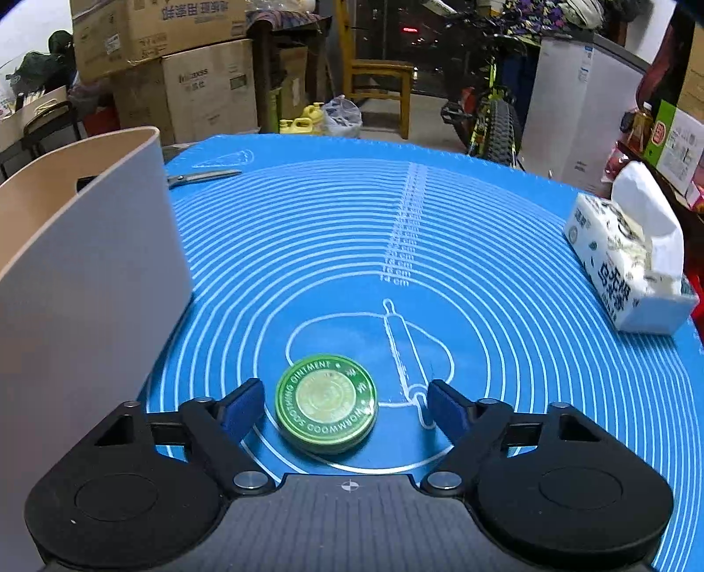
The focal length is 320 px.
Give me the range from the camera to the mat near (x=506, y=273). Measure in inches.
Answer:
9.3 in.
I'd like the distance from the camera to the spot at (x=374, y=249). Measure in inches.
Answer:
9.8 in.
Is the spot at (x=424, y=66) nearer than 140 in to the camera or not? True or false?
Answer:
True.
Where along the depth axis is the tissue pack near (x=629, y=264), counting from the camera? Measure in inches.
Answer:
7.1 in.
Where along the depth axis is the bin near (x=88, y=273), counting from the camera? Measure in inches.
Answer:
4.0 in.
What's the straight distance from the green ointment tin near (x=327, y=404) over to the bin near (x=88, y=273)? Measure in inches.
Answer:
4.7 in.
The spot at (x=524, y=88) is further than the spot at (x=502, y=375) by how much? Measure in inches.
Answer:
46.2 in.
